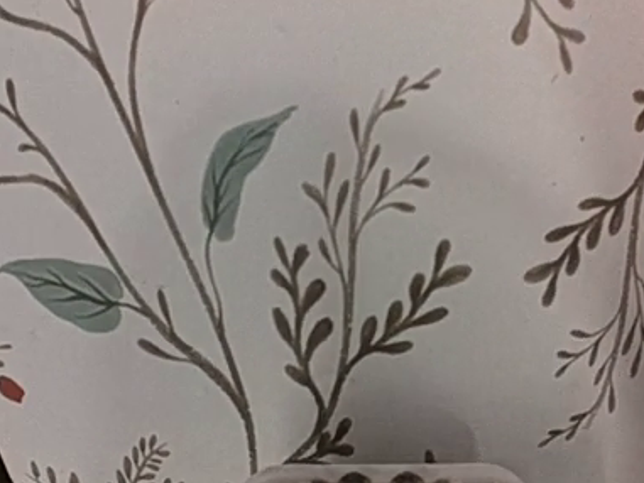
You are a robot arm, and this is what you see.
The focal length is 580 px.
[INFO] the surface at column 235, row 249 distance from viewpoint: 111 mm.
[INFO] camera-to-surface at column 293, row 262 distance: 110 mm.
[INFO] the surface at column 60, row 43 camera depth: 111 mm.
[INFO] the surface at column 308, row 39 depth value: 105 mm.
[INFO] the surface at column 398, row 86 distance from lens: 104 mm.
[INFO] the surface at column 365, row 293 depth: 109 mm.
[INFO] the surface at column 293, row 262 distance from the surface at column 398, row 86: 38 mm.
